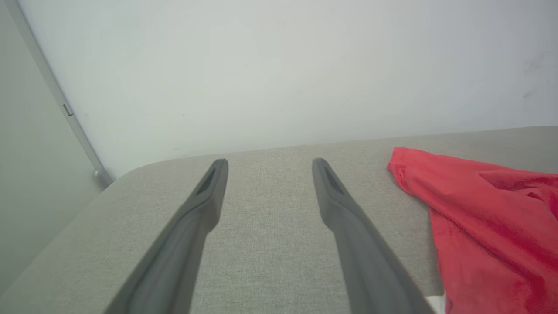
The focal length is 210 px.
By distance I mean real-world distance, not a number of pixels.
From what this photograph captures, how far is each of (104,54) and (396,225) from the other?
777 millimetres

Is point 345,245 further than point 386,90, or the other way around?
point 386,90

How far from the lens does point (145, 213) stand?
0.322 m

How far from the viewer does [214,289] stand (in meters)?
0.208

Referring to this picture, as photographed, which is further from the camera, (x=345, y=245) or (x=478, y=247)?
(x=478, y=247)

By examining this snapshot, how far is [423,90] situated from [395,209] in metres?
0.502

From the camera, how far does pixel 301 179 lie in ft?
1.149

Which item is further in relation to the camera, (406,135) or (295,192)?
(406,135)

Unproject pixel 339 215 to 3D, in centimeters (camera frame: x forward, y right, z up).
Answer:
(7.5, 2.2, -2.3)

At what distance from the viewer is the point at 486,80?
591 mm

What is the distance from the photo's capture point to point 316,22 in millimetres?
531

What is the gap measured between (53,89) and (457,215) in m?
0.946

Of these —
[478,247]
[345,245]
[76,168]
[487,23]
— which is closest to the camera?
[345,245]

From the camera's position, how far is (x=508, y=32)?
53.1 cm

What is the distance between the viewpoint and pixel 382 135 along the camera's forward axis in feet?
2.210

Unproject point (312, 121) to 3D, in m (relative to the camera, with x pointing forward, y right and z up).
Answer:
(0.655, 0.104, 0.089)

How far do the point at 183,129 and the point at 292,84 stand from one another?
1.208ft

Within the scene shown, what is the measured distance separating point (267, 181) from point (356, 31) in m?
0.458

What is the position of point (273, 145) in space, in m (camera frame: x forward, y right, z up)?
(0.693, -0.017, 0.017)

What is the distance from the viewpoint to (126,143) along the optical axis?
69.4 centimetres

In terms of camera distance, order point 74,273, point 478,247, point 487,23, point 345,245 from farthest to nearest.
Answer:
point 487,23, point 74,273, point 478,247, point 345,245

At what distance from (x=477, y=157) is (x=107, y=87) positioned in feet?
2.969

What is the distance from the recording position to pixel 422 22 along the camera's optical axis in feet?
1.728
